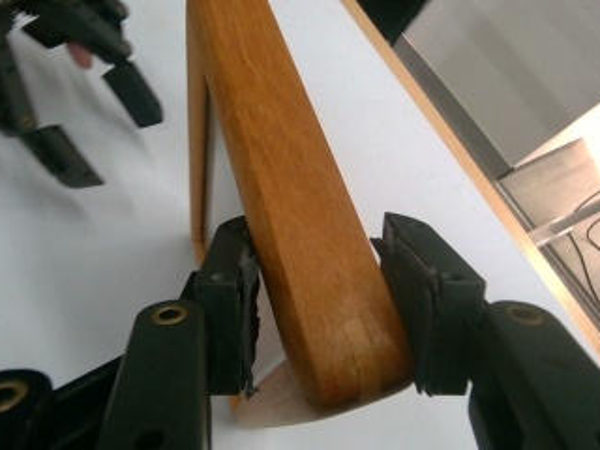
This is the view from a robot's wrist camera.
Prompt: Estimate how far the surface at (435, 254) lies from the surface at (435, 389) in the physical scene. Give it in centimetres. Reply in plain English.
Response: The surface at (435, 389) and the surface at (435, 254) sit about 2.6 centimetres from each other.

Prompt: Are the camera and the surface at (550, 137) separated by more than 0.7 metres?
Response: Yes

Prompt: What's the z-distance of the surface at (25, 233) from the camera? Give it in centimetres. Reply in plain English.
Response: The camera sees the surface at (25, 233) at a depth of 21.5 centimetres.

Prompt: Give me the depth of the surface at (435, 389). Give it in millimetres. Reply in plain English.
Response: The surface at (435, 389) has a depth from the camera of 78 millimetres.

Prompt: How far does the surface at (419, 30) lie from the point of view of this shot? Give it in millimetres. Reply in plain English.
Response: In this image, the depth of the surface at (419, 30) is roughly 1716 millimetres.

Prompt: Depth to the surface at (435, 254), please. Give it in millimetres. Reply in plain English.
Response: The camera sees the surface at (435, 254) at a depth of 82 millimetres.

